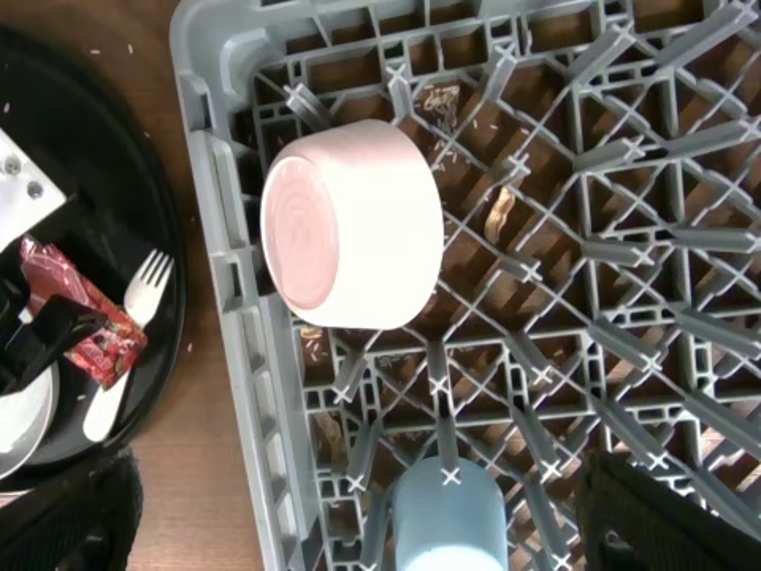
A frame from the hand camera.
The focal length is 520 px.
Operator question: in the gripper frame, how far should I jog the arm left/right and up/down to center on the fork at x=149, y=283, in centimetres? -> left 14.9 cm, down 8.4 cm
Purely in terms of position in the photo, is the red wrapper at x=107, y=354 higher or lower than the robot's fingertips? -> higher
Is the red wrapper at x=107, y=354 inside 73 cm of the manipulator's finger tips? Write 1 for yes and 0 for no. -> 1
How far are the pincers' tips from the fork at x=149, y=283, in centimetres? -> 32.0 cm
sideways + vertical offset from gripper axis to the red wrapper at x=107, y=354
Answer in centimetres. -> left 17.8 cm, down 12.9 cm
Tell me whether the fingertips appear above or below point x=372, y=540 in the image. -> above
